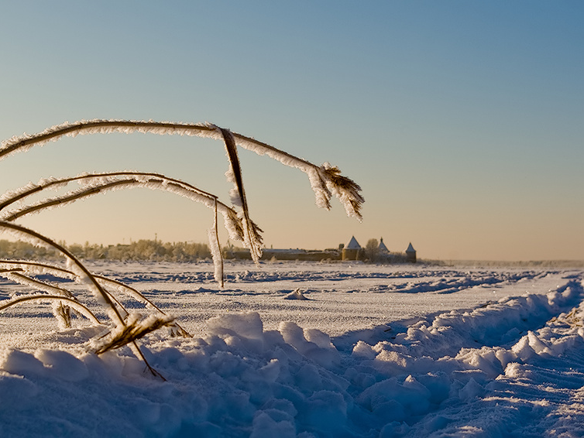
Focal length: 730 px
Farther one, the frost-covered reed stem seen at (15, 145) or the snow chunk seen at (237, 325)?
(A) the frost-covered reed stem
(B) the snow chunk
(B) the snow chunk
